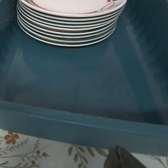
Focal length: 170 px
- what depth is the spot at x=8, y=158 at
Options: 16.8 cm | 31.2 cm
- 16.8 cm
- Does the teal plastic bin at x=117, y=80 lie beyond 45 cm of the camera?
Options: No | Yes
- No
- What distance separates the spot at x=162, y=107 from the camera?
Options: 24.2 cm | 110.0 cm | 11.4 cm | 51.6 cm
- 24.2 cm
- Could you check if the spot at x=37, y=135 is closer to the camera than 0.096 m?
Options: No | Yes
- No
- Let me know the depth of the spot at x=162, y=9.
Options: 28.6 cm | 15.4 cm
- 28.6 cm
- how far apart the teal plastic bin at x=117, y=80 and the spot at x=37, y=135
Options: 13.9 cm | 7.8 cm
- 13.9 cm
